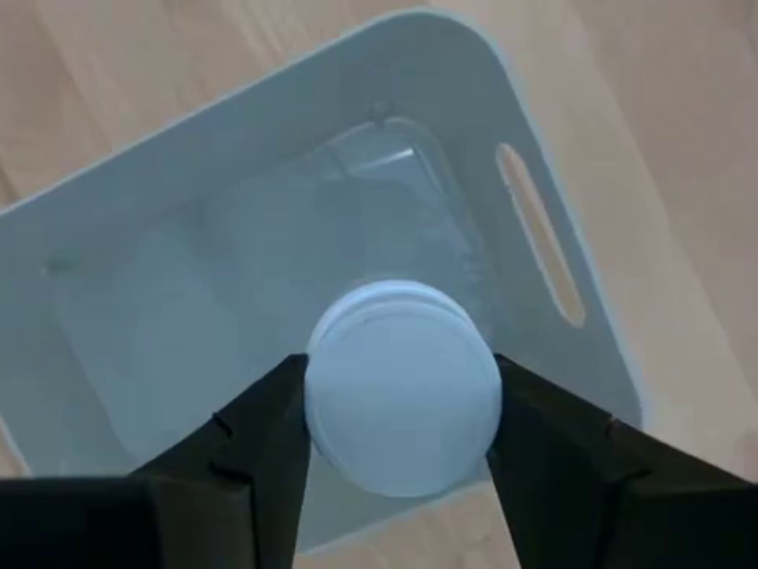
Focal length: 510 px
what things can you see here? there's a plastic bin, a round white-topped object, black gripper fingers and a wooden surface.
With the gripper opened to 1.5 centimeters, will the white cap at (403, 356) fit between the fingers? (yes/no) no
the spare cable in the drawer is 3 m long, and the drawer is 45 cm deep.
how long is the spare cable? the spare cable is 3 m long.
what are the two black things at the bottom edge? they're the fingers of the gripper.
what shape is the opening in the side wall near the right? it's a long, narrow slot with rounded ends.
